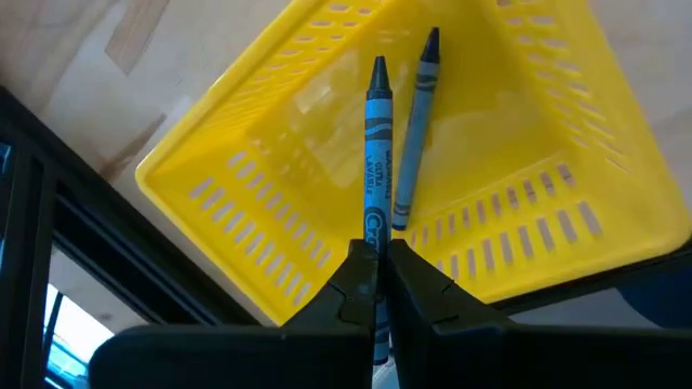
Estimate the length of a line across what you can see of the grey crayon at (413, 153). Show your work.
True span ≈ 9.1 cm
Opposite edges: (400, 229), (435, 27)
Apparent span = sqrt((435 - 400)^2 + (229 - 27)^2) = 205 px
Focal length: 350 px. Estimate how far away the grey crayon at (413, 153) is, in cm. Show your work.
Depth = focal length * true span / apparent span = 350 * 9.1 / 205 = 15.5 cm
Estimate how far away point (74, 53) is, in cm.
18.9
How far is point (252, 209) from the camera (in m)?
0.174
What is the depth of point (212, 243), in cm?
15.2
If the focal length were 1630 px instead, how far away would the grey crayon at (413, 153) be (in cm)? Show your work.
Depth = focal length * true span / apparent span = 1630 * 9.1 / 205 = 72.4 cm
